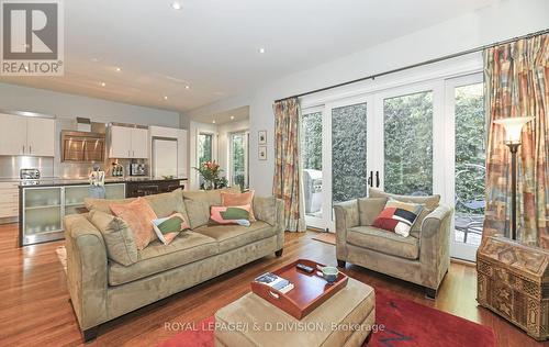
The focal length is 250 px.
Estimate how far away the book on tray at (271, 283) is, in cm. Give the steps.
Endpoints: (259, 276), (291, 289)
Physical span ≈ 22.7 cm
Span in pixels = √((291 − 259)² + (289 − 276)²) = 35 px
Depth = focal length × physical span / span in pixels = 250 × 22.7 / 35 = 162.1 cm
